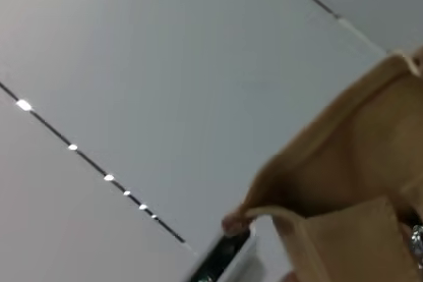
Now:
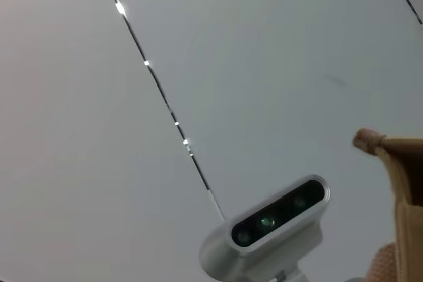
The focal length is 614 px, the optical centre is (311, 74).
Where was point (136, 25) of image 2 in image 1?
[43, 111]
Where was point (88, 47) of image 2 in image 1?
[4, 151]
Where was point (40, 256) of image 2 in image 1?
out of view
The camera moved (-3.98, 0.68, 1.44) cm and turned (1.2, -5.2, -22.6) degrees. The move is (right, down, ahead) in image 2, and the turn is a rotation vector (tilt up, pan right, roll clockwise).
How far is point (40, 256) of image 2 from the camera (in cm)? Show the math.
Match in image 1: out of view, so can't triangulate
Depth by eye ~ 71.9 cm
